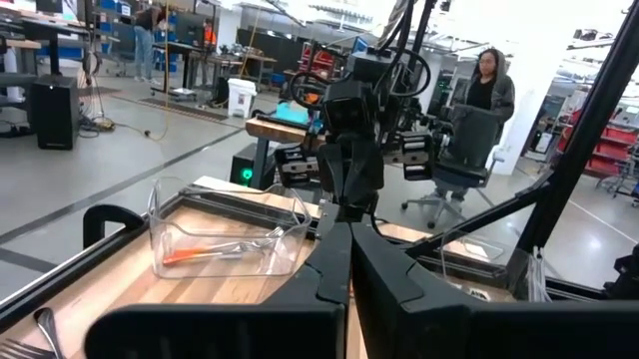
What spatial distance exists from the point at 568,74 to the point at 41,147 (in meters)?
6.751

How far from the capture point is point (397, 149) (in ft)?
1.216

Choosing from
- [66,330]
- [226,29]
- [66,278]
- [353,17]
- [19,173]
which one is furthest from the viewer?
[226,29]

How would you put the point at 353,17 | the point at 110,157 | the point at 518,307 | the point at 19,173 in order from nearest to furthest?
1. the point at 518,307
2. the point at 19,173
3. the point at 110,157
4. the point at 353,17

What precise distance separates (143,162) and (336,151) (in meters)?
3.313

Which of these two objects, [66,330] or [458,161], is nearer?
[66,330]

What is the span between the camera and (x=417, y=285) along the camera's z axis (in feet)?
0.210

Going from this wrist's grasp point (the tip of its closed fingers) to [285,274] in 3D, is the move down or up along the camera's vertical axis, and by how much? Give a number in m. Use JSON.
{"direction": "down", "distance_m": 0.143}

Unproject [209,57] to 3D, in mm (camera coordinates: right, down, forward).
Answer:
(-1831, -2036, 5240)

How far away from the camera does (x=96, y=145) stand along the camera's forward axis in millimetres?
3300

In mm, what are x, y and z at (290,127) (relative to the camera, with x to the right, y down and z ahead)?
(-178, -312, 1833)

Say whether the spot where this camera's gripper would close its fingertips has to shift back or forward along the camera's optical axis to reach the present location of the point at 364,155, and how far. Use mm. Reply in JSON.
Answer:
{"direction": "forward", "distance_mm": 238}

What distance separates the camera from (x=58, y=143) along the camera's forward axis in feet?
9.860

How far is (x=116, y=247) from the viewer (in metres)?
0.523

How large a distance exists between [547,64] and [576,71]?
735 millimetres

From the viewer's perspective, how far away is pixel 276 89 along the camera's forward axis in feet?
17.691

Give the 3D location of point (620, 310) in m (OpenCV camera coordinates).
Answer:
(0.033, 0.014, 0.035)

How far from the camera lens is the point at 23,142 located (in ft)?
9.773

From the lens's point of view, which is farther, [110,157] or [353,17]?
[353,17]

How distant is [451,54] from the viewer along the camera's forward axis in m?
4.769

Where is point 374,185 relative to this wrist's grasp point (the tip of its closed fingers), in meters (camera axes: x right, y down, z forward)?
(0.050, -0.015, 0.258)

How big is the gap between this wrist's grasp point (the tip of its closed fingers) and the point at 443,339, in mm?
67

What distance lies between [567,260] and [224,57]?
5268 millimetres

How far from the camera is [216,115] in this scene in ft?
17.553

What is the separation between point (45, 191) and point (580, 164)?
3008 mm

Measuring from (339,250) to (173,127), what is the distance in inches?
189.57

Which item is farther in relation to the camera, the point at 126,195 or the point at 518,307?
the point at 126,195
